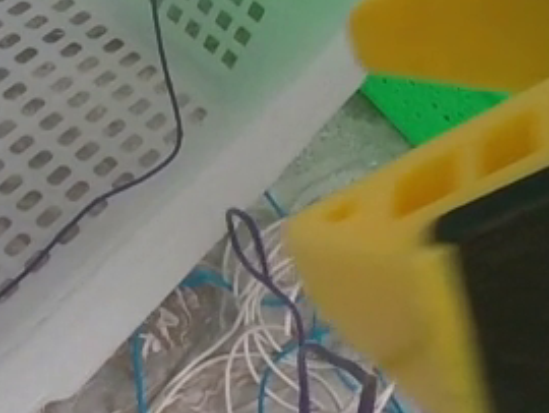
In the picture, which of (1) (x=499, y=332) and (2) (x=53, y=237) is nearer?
(1) (x=499, y=332)

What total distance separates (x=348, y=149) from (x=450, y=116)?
5.4cm

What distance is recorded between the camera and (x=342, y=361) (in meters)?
0.319

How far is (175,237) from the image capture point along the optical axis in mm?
213

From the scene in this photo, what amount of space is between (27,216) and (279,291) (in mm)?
103

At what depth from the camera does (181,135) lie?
0.347 meters

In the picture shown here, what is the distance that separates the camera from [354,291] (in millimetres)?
102

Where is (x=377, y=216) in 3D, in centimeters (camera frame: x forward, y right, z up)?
(10.1, 1.3, -0.1)

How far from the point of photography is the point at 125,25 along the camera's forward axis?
1.179 feet

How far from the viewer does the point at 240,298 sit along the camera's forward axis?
1.066 feet

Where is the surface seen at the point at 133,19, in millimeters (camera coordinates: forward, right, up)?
(359, -62, 82)

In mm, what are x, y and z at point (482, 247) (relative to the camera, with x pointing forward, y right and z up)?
(82, 22, -4)

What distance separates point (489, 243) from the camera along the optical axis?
0.082 meters

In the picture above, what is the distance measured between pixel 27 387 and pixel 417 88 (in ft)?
0.722

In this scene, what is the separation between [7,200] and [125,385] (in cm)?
8.3

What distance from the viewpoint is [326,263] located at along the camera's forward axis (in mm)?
106

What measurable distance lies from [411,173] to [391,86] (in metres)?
0.263

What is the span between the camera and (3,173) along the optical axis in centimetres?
31.4
